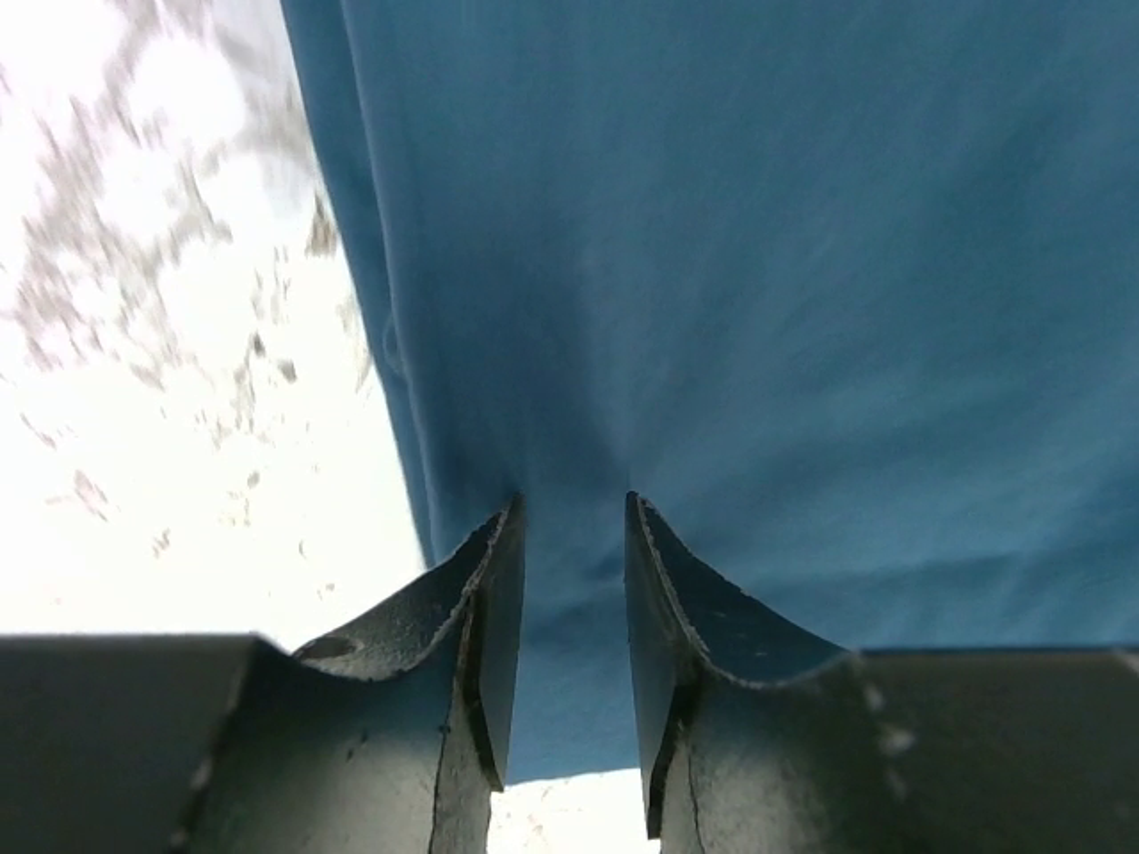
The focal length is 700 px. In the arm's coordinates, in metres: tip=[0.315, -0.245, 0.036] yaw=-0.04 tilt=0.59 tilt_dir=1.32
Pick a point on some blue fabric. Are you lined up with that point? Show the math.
Blue fabric: at (780, 267)
Spot straight below the gripper: (560, 481)
Error right in the image ≈ 0.050 m
Error up in the image ≈ 0.050 m
Image right, in the arm's axes = (cos(yaw), sin(yaw)) = (cos(-0.04), sin(-0.04)) = (0.999, -0.040)
Image up, in the arm's axes = (-sin(yaw), cos(yaw)) = (0.040, 0.999)
Move = error right × image right + error up × image up = 0.050 × (0.999, -0.040) + 0.050 × (0.040, 0.999) = (0.052, 0.048) m
Goal = tip + move = (0.315, -0.245) + (0.052, 0.048) = (0.367, -0.197) m
Length of the move = √(0.052² + 0.048²) = 0.071 m
Lined up (within 0.02 m)? 0.071 ≥ 0.02, so no
